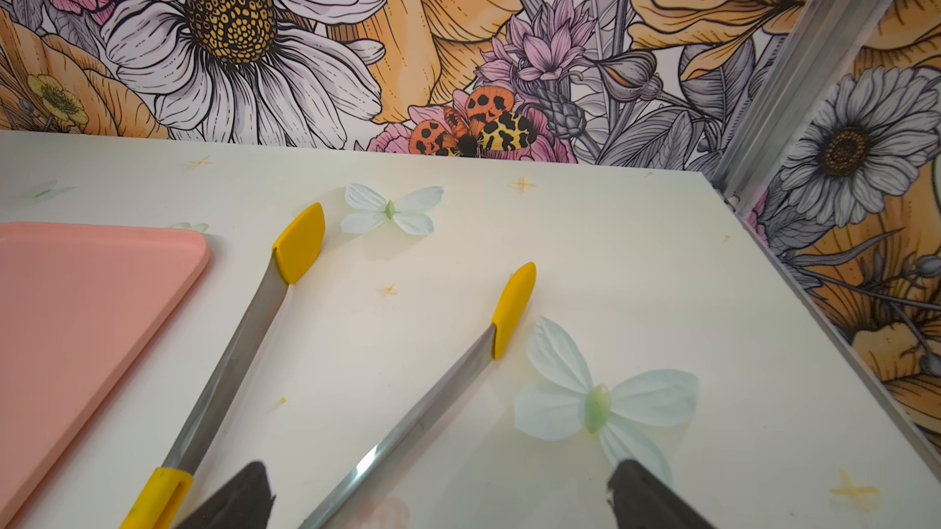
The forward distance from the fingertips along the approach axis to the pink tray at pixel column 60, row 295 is 15.7 cm.
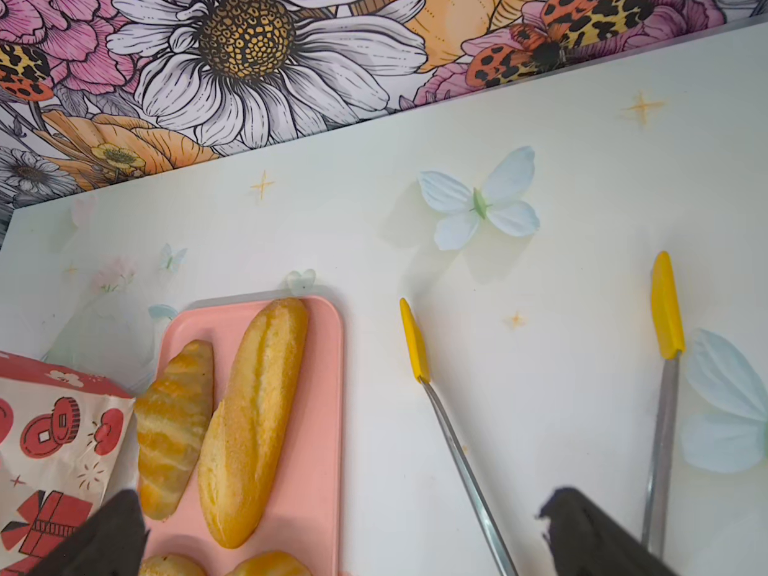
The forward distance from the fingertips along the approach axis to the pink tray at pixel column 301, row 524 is 15.8 cm.
